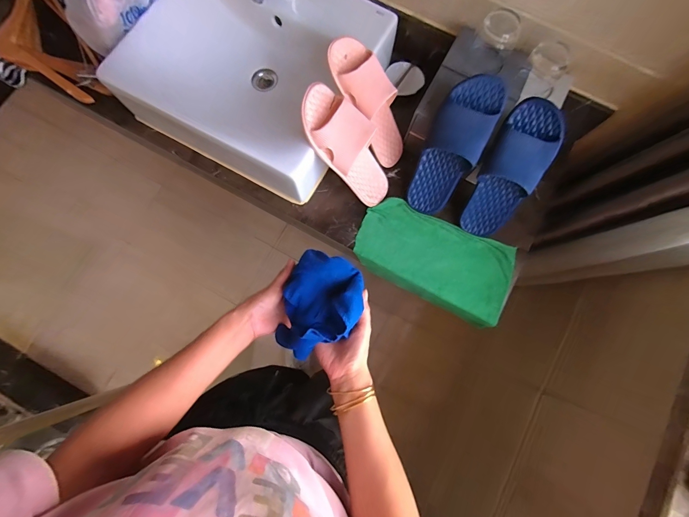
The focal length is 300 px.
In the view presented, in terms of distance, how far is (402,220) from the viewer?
0.672 metres

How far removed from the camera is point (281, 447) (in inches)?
12.94

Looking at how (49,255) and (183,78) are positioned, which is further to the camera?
(49,255)

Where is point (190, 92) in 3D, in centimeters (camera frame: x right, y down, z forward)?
(-38.7, -41.6, 75.1)

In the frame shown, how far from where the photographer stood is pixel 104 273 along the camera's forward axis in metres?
1.334

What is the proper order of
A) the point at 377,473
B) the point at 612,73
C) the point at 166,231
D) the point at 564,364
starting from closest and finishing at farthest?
the point at 377,473
the point at 612,73
the point at 564,364
the point at 166,231

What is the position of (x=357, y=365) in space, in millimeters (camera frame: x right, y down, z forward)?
(17, 137, 385)

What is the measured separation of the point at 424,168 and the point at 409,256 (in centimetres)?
19.0

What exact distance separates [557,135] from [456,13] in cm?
36.5

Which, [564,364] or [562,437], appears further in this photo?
[564,364]

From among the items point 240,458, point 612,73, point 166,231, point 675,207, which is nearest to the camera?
point 240,458

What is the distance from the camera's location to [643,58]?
0.571 meters

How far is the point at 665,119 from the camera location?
1.945 feet

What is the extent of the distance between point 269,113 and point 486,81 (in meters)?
0.545

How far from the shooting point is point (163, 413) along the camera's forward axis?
0.327 m

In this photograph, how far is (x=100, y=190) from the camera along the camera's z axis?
4.846 feet

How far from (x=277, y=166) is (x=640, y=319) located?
36.34 inches

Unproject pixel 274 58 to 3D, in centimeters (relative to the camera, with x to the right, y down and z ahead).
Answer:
(-17.1, -48.6, 73.0)

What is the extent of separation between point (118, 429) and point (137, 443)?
0.027m

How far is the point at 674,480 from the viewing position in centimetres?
40.8

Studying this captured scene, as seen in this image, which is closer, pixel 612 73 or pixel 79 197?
pixel 612 73

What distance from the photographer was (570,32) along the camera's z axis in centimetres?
60.0

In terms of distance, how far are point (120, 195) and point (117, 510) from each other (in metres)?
1.663
